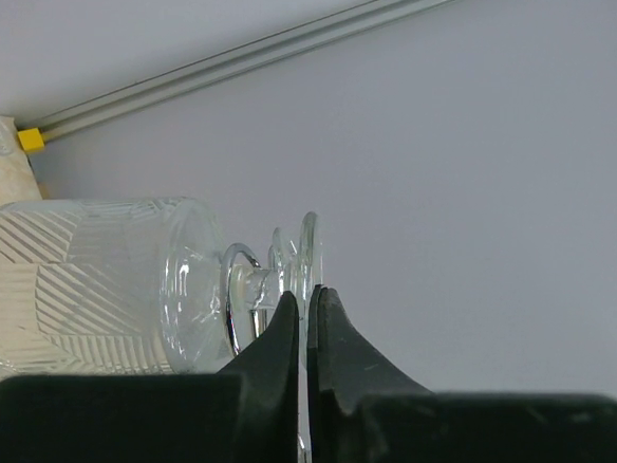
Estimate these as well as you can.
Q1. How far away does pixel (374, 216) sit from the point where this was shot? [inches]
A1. 26.6in.

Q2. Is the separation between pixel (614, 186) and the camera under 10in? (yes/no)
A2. No.

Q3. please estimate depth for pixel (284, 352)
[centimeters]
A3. I'd estimate 9.1cm.

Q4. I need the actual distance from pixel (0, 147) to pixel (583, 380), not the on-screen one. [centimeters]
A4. roughly 87.6cm

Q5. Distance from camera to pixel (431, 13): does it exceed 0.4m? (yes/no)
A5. Yes.

